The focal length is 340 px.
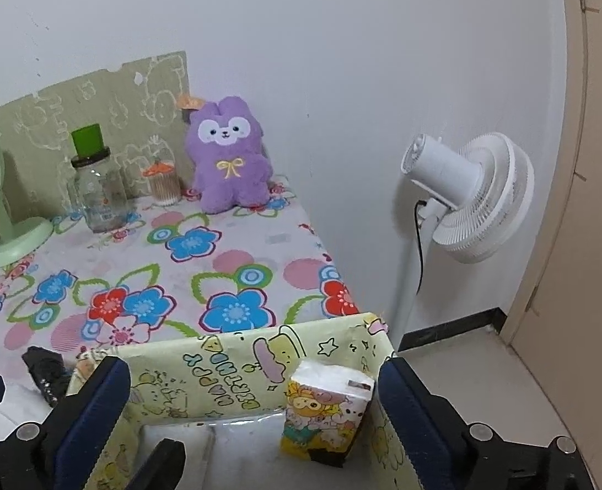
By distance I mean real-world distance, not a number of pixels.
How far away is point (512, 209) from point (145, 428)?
0.627 meters

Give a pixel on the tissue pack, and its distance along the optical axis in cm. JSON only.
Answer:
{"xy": [326, 412], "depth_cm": 18.3}

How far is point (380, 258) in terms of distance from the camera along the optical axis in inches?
35.47

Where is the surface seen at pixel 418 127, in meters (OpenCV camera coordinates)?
(0.281, -0.275, 0.735)

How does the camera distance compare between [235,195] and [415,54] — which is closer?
[235,195]

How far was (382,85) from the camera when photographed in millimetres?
666

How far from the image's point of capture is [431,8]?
0.590 metres

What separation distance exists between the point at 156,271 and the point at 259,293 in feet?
0.498

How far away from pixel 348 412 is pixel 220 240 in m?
0.352

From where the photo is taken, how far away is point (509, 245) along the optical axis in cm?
102.2

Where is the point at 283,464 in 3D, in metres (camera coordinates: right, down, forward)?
(-0.008, 0.153, 0.203)

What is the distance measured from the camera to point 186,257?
44.6 cm

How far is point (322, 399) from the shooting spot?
0.591 feet

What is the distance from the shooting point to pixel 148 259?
1.463 feet

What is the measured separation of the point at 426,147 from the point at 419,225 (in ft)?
0.568

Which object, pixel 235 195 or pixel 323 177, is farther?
pixel 323 177

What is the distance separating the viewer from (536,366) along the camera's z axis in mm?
1014

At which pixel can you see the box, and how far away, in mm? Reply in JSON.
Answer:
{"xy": [233, 364], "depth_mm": 202}
